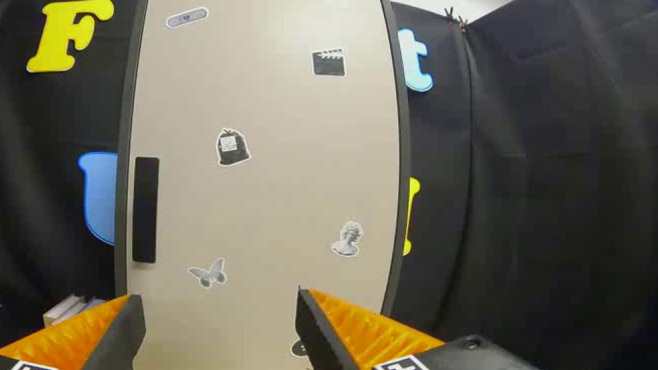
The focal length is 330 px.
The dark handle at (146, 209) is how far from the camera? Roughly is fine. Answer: ~0.34 m
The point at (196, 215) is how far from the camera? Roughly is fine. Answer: ~0.37 m
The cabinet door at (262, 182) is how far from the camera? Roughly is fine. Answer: ~0.39 m
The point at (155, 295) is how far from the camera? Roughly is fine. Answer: ~0.37 m
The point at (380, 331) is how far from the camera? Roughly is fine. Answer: ~0.11 m
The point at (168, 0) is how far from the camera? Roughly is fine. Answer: ~0.36 m
